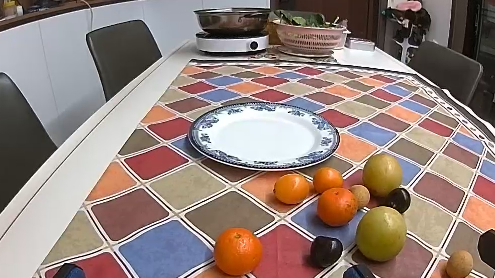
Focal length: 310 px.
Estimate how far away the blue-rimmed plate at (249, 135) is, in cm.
45.8
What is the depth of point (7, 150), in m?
0.710
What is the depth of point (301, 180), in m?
0.318
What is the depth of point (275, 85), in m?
0.670
